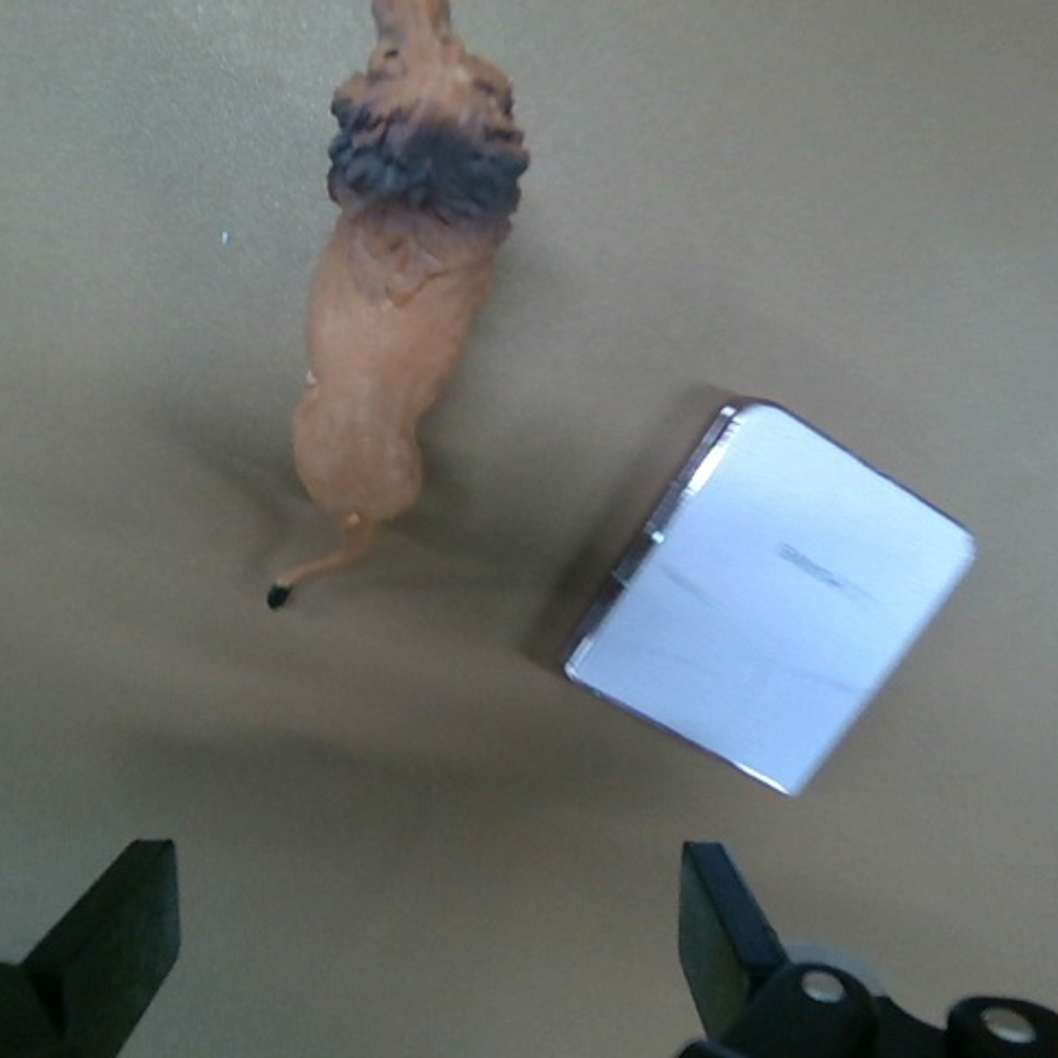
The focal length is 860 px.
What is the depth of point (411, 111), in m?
0.124
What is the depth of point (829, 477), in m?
0.211
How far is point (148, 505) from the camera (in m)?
0.210
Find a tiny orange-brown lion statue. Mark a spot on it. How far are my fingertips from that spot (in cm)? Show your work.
Where the fingertips would meet: pixel (431, 861), depth ≈ 16.4 cm
Tiny orange-brown lion statue: pixel (426, 148), depth ≈ 12.6 cm
Forward = object depth - fingertip depth = 12.6 - 16.4 = -3.8 cm
Right of the fingertips ≈ 0.2 cm
Down from the fingertips ≈ -12.0 cm
Total distance = √(forward² + right² + down²) = √((-3.8)² + 0.2² + (-12.0)²) = 12.6 cm
